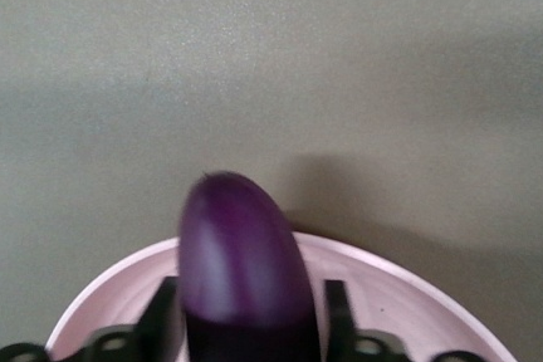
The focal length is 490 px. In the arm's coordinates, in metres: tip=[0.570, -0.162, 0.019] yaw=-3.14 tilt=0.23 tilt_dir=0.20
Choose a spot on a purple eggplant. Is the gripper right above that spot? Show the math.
Purple eggplant: at (244, 282)
Spot straight below the gripper: (252, 324)
Offset right in the picture ≈ 0.009 m
Offset up in the picture ≈ 0.031 m
Picture right, in the arm's axes = (cos(yaw), sin(yaw)) = (cos(-3.14), sin(-3.14)) = (-1.000, -0.002)
Picture up, in the arm's axes = (-sin(yaw), cos(yaw)) = (0.002, -1.000)
Move = offset right × picture right + offset up × picture up = 0.009 × (-1.000, -0.002) + 0.031 × (0.002, -1.000) = (-0.009, -0.031) m
Goal = tip + move = (0.570, -0.162) + (-0.009, -0.031) = (0.561, -0.193) m
Length of the move = √((-0.009)² + (-0.031)²) = 0.032 m
Lined up (within 0.02 m)? 0.032 ≥ 0.02, so no
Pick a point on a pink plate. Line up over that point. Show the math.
Pink plate: at (392, 301)
Spot straight below the gripper: (252, 324)
Offset right in the picture ≈ 0.046 m
Offset up in the picture ≈ 0.007 m
Picture right, in the arm's axes = (cos(yaw), sin(yaw)) = (cos(-3.14), sin(-3.14)) = (-1.000, -0.002)
Picture up, in the arm's axes = (-sin(yaw), cos(yaw)) = (0.002, -1.000)
Move = offset right × picture right + offset up × picture up = 0.046 × (-1.000, -0.002) + 0.007 × (0.002, -1.000) = (-0.046, -0.007) m
Goal = tip + move = (0.570, -0.162) + (-0.046, -0.007) = (0.524, -0.169) m
Length of the move = √((-0.046)² + (-0.007)²) = 0.047 m
Lined up already (within 0.02 m)? 0.047 ≥ 0.02, so no
